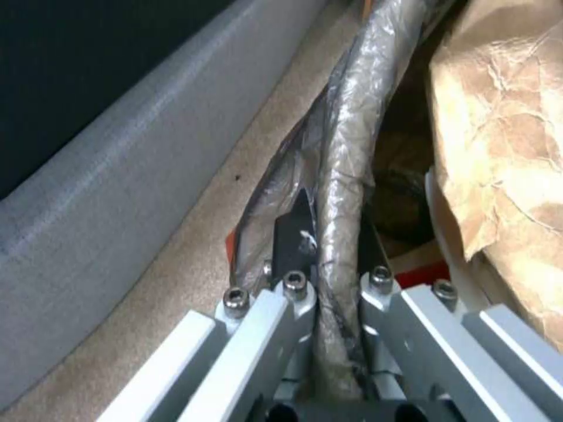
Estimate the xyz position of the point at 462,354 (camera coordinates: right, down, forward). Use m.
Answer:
(0.043, 0.025, 0.066)

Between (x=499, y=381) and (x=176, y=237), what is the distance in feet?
1.413

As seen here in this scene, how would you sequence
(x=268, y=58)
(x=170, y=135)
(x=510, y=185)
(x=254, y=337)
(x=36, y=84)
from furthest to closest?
(x=268, y=58), (x=170, y=135), (x=36, y=84), (x=510, y=185), (x=254, y=337)

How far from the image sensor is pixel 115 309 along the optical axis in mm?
372

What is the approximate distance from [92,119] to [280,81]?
377 mm

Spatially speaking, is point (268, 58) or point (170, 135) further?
point (268, 58)

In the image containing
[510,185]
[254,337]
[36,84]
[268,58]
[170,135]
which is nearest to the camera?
[254,337]

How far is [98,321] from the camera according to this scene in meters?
0.350

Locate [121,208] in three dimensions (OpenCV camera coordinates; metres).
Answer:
(-0.173, -0.004, 0.309)

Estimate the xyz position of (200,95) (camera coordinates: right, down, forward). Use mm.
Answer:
(-99, -110, 355)

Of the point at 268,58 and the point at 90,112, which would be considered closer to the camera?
the point at 90,112

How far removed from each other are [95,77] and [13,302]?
16.5 centimetres

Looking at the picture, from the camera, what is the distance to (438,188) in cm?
13.8

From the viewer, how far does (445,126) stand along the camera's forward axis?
13.3cm

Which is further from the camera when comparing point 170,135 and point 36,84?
point 170,135

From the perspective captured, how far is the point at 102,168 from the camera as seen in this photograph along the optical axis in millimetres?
267

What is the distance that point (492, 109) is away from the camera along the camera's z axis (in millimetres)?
125

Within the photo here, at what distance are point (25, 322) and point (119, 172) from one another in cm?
13.2

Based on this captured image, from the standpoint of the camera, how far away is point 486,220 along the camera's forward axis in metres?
0.125

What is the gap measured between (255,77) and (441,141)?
390mm

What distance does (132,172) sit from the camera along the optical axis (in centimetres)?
30.2

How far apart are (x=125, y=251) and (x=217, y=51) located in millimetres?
214

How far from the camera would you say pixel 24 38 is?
0.214 meters
